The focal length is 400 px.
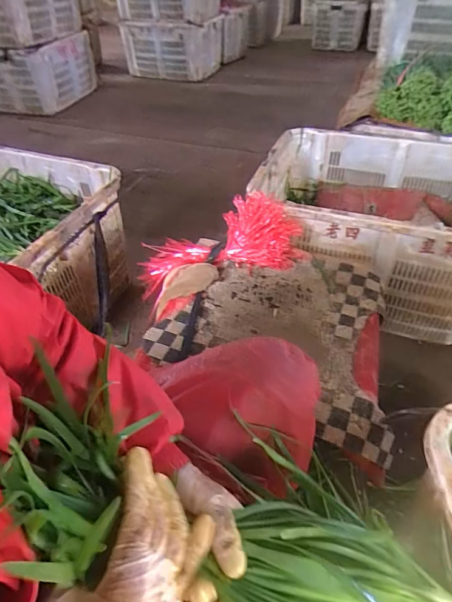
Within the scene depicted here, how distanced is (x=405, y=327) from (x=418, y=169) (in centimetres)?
49.7

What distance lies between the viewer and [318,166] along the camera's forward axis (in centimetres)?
128.0

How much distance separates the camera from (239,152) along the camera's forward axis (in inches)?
79.96

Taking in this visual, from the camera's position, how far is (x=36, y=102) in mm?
2321

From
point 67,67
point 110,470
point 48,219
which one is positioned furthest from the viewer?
point 67,67

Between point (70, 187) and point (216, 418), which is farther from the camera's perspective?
point (70, 187)

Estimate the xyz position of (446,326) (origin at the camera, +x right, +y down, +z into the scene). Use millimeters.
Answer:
(534, 61, 970)

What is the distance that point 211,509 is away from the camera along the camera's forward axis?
329mm

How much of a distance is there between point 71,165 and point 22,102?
66.15 inches

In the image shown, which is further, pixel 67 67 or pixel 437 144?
pixel 67 67

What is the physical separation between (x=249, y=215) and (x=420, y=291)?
43.8 cm

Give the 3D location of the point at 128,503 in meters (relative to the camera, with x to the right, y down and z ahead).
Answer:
(-0.067, 0.138, 0.273)

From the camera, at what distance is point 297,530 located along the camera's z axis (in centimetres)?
34.0

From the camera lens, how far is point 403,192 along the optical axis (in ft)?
3.830

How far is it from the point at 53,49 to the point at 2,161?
5.106 feet

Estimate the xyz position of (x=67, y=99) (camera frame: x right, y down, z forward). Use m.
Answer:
(-0.937, -1.191, 2.361)

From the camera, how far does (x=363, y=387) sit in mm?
638

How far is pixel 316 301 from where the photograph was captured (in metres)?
0.789

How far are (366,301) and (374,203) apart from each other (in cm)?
54.8

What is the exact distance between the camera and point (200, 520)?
12.44 inches

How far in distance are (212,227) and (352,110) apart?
1.996ft

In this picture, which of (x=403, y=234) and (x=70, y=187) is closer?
(x=403, y=234)

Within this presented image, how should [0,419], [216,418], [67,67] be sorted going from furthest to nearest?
[67,67] > [216,418] > [0,419]
